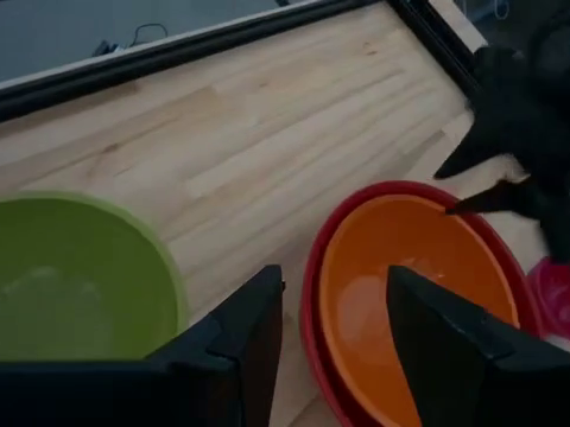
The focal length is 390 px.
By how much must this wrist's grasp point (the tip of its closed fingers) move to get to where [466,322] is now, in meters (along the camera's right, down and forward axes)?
(0.018, 0.000, -0.039)

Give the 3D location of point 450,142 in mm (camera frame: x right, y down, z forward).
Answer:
(271, -115, 613)

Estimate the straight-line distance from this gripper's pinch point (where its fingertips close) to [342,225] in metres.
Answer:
0.236

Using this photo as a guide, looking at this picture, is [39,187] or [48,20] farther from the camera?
[48,20]

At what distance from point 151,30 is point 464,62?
1337 mm

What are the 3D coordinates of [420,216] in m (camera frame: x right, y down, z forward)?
(0.145, 0.003, 0.401)

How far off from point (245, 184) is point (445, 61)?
47.6 centimetres

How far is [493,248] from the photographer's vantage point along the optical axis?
1.301 feet

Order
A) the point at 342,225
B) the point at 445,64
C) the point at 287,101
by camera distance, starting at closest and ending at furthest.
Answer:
the point at 342,225 → the point at 287,101 → the point at 445,64

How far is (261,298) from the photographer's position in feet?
0.270

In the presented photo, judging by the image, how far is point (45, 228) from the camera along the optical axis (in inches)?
12.12

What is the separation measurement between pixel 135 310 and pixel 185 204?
126 millimetres

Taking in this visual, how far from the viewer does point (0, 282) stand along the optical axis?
1.043 ft

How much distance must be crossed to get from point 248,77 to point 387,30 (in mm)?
311

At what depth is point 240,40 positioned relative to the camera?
0.522 meters

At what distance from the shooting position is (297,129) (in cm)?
50.7

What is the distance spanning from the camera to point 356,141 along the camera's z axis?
1.766 ft

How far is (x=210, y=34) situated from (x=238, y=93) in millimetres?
81

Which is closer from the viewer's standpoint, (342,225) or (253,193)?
(342,225)

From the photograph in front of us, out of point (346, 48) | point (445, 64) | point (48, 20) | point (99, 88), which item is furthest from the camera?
point (48, 20)

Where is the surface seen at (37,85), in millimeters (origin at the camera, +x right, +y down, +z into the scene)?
(-245, -127, 392)

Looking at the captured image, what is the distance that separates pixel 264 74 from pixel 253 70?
15mm

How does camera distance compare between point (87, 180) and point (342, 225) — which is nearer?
point (342, 225)

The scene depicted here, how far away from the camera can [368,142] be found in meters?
0.545

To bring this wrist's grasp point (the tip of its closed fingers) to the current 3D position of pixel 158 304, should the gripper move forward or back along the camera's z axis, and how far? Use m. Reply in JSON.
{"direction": "forward", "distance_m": 0.202}

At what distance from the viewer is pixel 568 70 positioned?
0.789ft

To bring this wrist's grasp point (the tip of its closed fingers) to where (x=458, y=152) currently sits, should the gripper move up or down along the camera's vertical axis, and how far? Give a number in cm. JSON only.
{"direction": "up", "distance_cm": 7.4}
